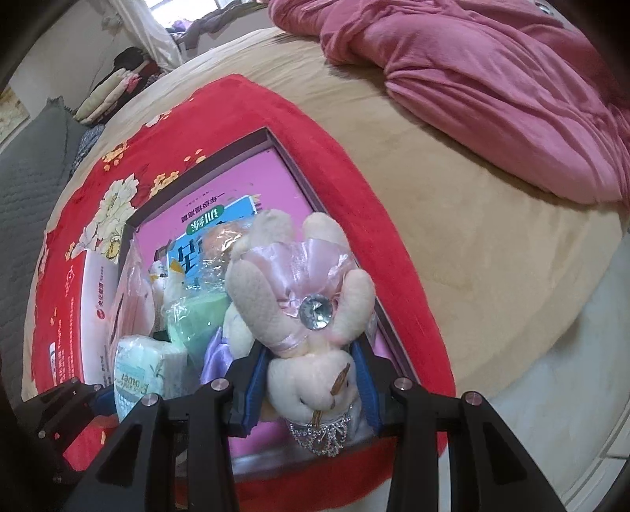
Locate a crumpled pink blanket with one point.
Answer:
(492, 86)

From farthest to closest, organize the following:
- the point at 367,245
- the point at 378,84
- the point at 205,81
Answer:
1. the point at 205,81
2. the point at 378,84
3. the point at 367,245

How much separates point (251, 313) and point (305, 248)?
3.7 cm

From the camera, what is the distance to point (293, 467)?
11.3cm

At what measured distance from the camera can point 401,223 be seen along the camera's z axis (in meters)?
0.190

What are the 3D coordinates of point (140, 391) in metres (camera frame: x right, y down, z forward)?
(-0.096, 0.065, 0.098)

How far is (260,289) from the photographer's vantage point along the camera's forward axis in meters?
0.097

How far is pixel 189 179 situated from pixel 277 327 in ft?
0.813

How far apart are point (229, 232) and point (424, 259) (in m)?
0.147

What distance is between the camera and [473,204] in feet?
0.599

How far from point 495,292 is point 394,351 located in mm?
107

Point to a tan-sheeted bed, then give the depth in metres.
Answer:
(453, 220), 0.181 metres

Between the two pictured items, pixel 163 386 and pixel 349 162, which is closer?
pixel 163 386

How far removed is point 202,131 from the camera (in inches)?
13.32

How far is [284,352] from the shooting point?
0.320 feet

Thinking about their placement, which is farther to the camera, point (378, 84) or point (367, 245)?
point (378, 84)

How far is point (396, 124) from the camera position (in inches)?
9.45

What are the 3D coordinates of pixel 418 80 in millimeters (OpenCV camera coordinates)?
(122, -223, 190)

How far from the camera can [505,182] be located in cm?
18.2
